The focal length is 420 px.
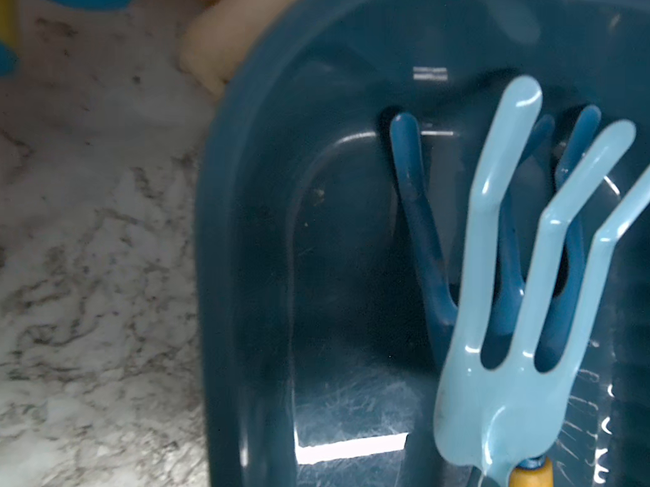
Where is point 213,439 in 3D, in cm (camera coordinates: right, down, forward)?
(-1.8, 3.1, 7.1)

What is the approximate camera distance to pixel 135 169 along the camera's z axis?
0.426 ft

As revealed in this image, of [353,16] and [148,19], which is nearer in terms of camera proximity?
[353,16]

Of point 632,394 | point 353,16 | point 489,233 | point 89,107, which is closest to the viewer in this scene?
point 353,16

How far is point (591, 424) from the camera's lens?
15.7 centimetres

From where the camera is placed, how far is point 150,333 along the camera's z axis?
0.132 metres

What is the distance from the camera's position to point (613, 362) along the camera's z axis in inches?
6.21

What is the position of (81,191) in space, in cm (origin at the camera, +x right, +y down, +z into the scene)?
(-6.6, -1.3, 12.8)

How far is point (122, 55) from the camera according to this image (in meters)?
0.128

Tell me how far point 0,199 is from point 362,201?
0.324 feet

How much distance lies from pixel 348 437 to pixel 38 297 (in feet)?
0.329

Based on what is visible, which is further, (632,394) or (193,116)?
(632,394)

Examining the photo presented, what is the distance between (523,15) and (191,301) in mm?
113

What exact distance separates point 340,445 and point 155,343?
0.221 feet

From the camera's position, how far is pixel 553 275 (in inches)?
4.33

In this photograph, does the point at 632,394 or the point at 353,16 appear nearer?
the point at 353,16

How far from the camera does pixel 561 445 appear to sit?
15.4 cm

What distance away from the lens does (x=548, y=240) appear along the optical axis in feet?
0.363

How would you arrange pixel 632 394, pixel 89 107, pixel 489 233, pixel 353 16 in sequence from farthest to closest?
1. pixel 632 394
2. pixel 89 107
3. pixel 489 233
4. pixel 353 16

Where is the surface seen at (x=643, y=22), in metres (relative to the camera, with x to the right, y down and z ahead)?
(0.072, -0.046, 0.091)

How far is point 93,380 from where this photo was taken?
5.12 inches

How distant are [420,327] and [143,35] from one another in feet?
0.380
